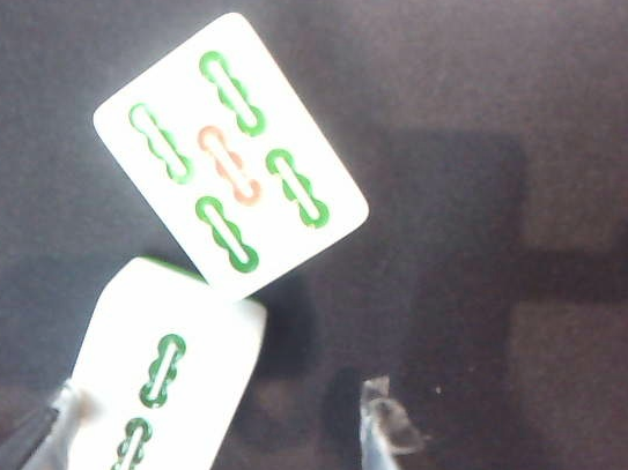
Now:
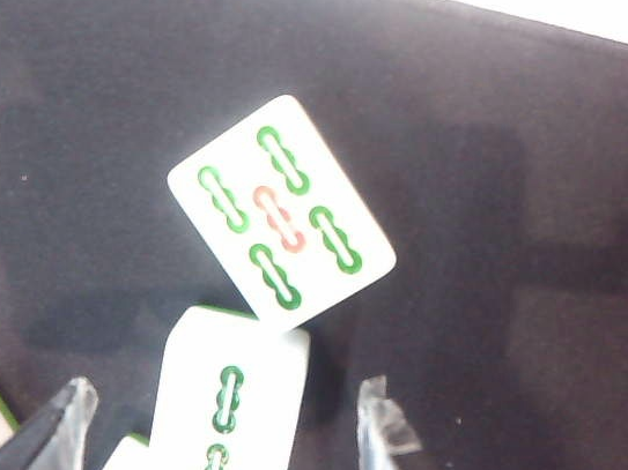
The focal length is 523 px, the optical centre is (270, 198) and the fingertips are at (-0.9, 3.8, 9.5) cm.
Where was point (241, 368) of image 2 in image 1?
[183, 338]
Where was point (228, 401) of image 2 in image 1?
[163, 372]
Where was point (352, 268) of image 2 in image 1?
[317, 222]
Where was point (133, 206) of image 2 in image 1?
[61, 159]
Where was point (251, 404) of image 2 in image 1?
[190, 378]
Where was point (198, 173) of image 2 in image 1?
[129, 112]
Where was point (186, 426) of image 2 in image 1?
[111, 397]
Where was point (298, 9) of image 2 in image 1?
out of view
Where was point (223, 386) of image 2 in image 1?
[160, 355]
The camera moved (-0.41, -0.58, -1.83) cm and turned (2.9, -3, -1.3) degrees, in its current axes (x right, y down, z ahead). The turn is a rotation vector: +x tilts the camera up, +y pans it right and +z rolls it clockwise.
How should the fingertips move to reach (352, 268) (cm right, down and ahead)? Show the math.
Match in image 1: (317, 222)
Lens distortion: small
With the camera's turn undone = (317, 222) rotated by (-2.9, 3, 1.3) degrees = (344, 250)
Disparity in y = 250 - 268 = -18 px
Pixels from centre = 250 - 198 = 52 px
Depth = (focal length · move down - pixels from centre · move ahead) / disparity = (523 · (-0.58) - 52 · (-1.83)) / (-18) = (-303.34 - (-95.16)) / (-18) = -208.18 / (-18) = 11.6 cm
Right of the camera = (x - centre x) · depth / focal length = (352 - 270) · 11.6 / 523 = 1.8 cm
Down from the camera = (y - centre y) · depth / focal length = (268 - 198) · 11.6 / 523 = 1.6 cm
From the fingertips = (right, down, depth) - fingertips = (1.8, 1.6, 11.6) - (-0.9, 3.8, 9.5) = (2.7, -2.2, 2.1) cm
Between the fingers? no
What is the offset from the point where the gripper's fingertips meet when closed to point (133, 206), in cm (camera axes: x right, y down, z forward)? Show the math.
Match in image 1: (61, 159)
Lens distortion: small
With the camera's turn undone = (61, 159) rotated by (-2.9, 3, 1.3) degrees = (93, 182)
Disparity in x = 93 - 133 = -40 px
Pixels from centre = 93 - 270 = -177 px
Depth = (focal length · move right - pixels from centre · move ahead) / disparity = (523 · (-0.41) - (-177) · (-1.83)) / (-40) = (-214.43 - 323.91) / (-40) = -538.34 / (-40) = 13.5 cm
Right of the camera = (x - centre x) · depth / focal length = (133 - 270) · 13.5 / 523 = -3.5 cm
Down from the camera = (y - centre y) · depth / focal length = (206 - 198) · 13.5 / 523 = 0.2 cm
From the fingertips = (right, down, depth) - fingertips = (-3.5, 0.2, 13.5) - (-0.9, 3.8, 9.5) = (-2.6, -3.6, 4.0) cm
Between the fingers? no
